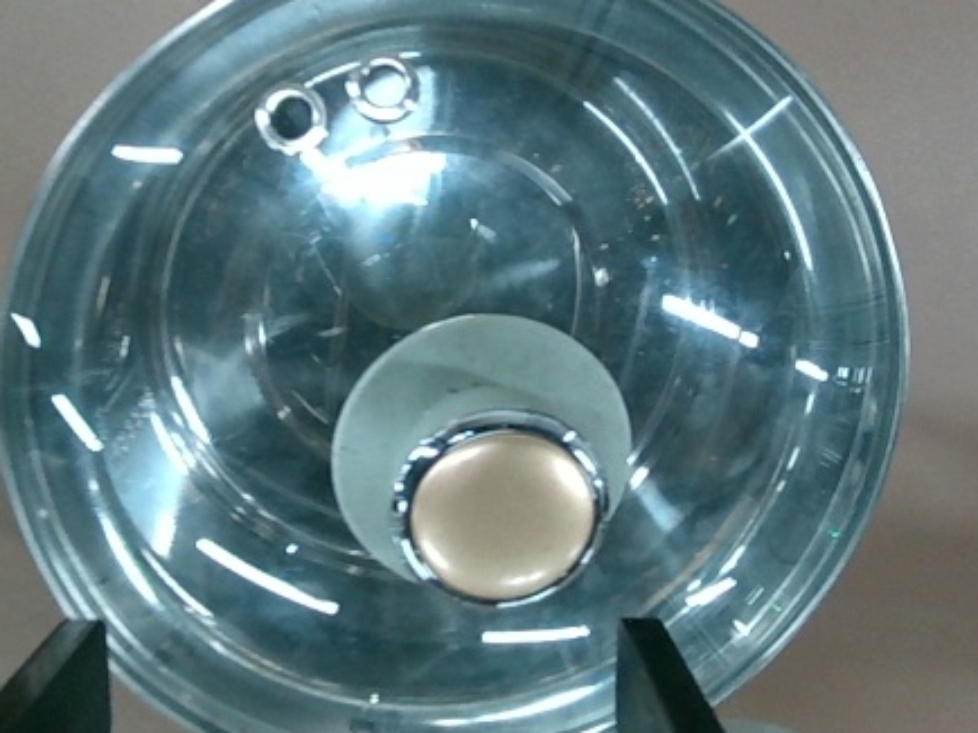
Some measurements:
Prompt: Find the left/right offset of the knob relative to the tips of the gripper. (Unit: mm) Roughly is fine.
Response: right: 27 millimetres

Prompt: Along the line the hand is pointing, how far ahead of the fingertips does the knob lie? (Unit: mm) Roughly is fine.
Response: about 11 millimetres

